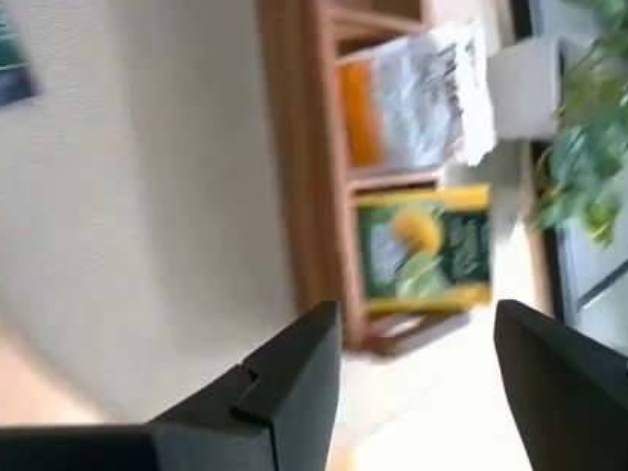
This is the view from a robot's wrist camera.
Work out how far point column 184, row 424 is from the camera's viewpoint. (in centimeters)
About 5.8 centimeters
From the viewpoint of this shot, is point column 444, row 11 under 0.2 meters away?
No
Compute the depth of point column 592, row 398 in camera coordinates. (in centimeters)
About 6.4 centimeters
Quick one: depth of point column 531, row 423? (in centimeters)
About 8.3 centimeters
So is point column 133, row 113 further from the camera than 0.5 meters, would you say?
No
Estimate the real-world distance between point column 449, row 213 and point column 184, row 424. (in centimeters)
About 21.9 centimeters
